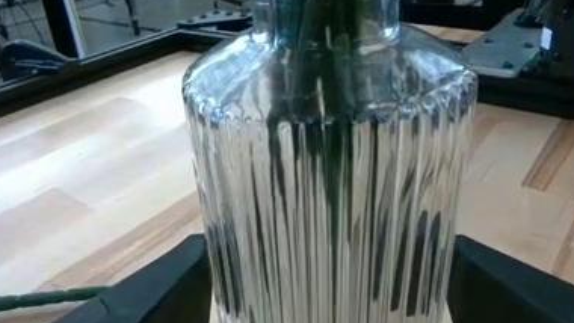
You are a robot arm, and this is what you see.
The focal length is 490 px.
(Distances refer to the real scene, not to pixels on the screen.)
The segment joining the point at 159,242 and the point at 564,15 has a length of 0.267 meters.
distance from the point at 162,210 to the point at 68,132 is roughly 0.141 meters
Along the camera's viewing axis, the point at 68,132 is 0.347 meters out.
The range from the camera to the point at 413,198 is 0.079 meters.
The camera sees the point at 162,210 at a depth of 0.250 meters.
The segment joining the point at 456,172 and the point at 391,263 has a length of 0.019 meters.
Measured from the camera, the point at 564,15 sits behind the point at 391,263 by 0.211 meters.
